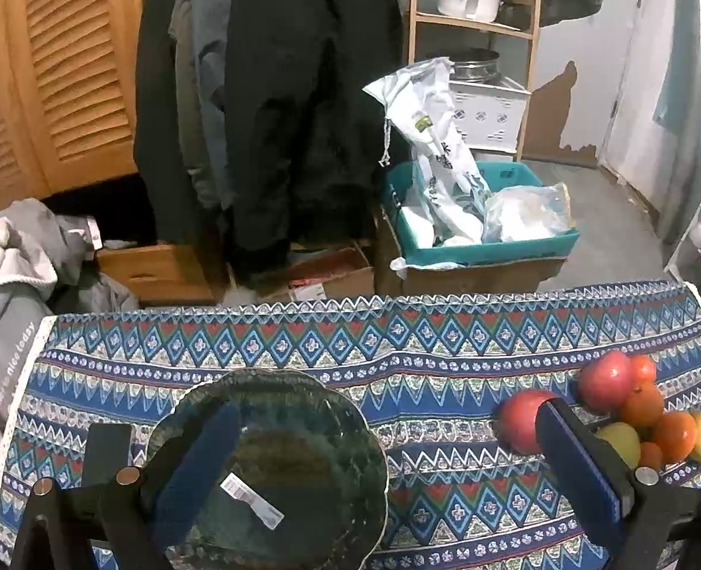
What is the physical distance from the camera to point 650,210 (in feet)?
4.199

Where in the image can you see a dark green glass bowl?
(272, 492)

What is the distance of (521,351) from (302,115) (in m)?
0.473

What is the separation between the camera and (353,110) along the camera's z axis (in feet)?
1.806

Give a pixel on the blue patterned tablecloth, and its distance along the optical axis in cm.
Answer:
(423, 347), 38.8 cm

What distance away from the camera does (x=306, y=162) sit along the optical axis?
0.638 metres

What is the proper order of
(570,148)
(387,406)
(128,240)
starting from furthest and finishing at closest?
(570,148)
(128,240)
(387,406)

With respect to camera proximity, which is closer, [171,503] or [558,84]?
[171,503]

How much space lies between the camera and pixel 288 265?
0.853 m

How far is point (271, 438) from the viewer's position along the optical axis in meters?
0.340

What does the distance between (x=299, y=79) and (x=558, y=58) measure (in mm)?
1469

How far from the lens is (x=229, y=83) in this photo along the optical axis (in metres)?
0.444

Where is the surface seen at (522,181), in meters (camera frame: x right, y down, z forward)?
(0.395, -0.245, 0.730)

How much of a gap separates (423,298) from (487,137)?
524 millimetres

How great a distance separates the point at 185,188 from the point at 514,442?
0.633 m

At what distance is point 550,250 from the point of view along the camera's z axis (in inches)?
23.29

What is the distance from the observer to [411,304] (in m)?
0.427

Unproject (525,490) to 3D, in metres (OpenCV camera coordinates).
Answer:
(0.170, 0.206, 0.280)

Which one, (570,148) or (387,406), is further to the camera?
(570,148)
